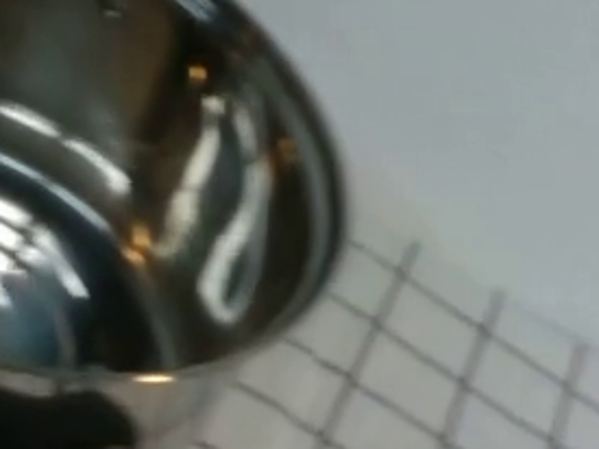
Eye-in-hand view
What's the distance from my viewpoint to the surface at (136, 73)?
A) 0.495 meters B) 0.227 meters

A

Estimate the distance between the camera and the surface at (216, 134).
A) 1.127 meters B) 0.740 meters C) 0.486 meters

C

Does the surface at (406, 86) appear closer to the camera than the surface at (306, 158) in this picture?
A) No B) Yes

A

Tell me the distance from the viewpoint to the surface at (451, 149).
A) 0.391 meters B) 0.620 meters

B

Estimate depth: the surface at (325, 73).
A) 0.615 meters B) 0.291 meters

A

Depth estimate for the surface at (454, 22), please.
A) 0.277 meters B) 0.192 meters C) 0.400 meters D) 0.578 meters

D

